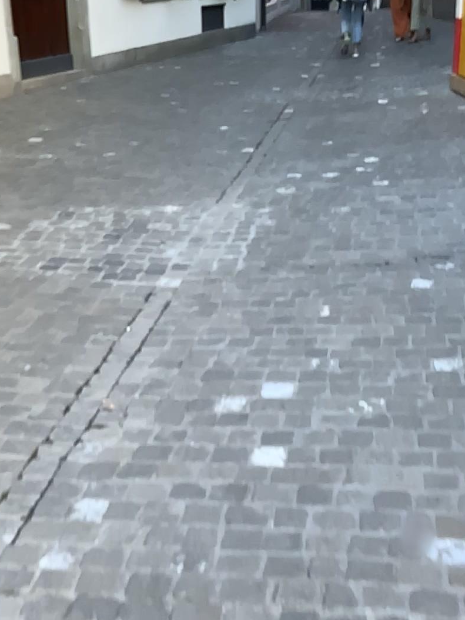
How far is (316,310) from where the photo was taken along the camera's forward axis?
3725 mm

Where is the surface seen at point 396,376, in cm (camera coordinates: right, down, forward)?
(53, 22, 308)

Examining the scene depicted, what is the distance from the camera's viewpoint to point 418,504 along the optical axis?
92.4 inches

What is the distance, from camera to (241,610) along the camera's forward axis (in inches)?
78.0

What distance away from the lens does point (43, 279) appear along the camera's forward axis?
421 cm

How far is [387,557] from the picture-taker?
2139 millimetres

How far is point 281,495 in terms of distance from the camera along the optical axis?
242cm

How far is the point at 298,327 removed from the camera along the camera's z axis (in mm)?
3555

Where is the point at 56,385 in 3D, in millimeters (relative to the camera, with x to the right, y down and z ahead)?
(-592, 253, 3149)

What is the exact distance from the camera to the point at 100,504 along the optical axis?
7.97 feet

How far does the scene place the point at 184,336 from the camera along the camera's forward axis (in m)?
3.53
